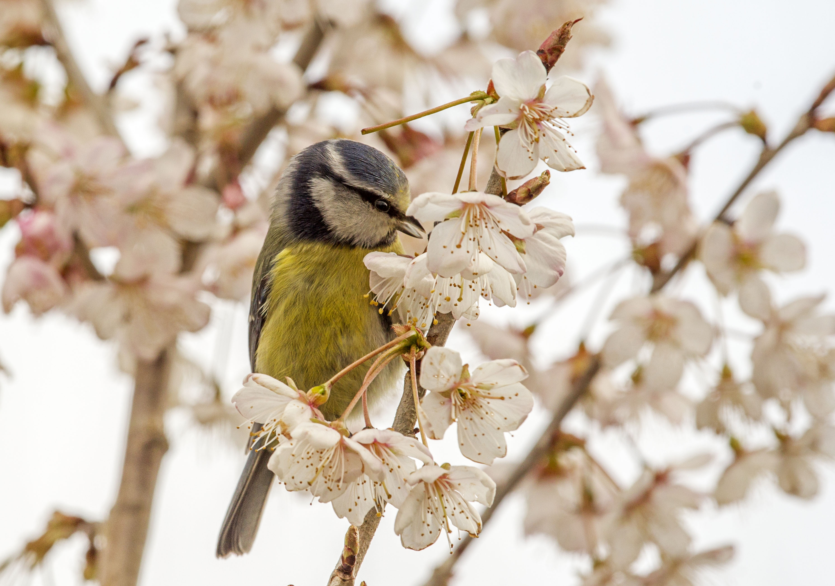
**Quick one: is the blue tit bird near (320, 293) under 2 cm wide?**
No

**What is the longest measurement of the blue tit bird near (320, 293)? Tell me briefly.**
Along its longest axis, the blue tit bird near (320, 293) measures 12.7 cm.

